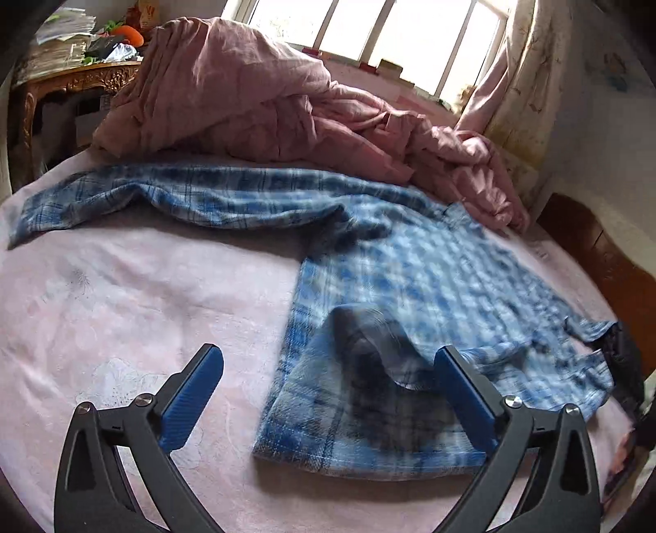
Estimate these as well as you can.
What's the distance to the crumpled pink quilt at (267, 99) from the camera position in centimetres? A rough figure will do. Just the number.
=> 35
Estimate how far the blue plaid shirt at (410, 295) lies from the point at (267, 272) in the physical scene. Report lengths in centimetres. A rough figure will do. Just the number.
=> 15
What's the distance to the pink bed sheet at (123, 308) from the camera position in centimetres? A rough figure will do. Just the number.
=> 13
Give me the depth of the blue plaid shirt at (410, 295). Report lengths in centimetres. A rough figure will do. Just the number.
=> 26
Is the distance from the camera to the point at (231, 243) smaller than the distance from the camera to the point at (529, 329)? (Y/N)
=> Y
